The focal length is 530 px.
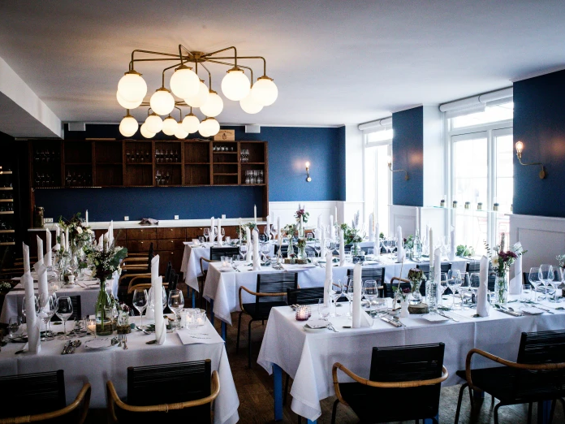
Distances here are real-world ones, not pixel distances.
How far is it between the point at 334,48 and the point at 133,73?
207 centimetres

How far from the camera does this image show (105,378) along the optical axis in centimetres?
306

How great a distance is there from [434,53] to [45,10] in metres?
3.70

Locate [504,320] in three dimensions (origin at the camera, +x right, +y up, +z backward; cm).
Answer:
(157, -77, -370)

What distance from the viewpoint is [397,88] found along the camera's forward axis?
7.57 metres

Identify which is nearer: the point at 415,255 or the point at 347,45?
the point at 347,45

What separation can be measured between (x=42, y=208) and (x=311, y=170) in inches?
230

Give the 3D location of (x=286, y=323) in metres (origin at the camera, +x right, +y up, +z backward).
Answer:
(0.03, -0.79, -3.71)

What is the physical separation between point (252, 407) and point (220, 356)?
3.75ft

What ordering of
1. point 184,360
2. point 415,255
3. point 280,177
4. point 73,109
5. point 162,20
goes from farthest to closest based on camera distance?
point 280,177, point 73,109, point 415,255, point 162,20, point 184,360

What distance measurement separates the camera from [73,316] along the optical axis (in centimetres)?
438

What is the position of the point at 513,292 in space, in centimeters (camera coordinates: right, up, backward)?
(197, -68, -447)

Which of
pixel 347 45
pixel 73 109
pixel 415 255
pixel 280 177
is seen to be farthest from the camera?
pixel 280 177

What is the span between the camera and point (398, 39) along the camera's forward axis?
4.92 metres

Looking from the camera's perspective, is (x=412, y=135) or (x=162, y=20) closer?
(x=162, y=20)

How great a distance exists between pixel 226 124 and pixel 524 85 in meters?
6.52

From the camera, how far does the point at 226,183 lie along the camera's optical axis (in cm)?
1168

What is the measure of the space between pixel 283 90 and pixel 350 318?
4.62 meters

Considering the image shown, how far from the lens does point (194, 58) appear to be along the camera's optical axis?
17.1 feet

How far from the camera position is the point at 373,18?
4.27 m

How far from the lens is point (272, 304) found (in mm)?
5509

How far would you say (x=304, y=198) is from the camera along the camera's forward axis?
12.4 metres

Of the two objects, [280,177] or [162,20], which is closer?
[162,20]
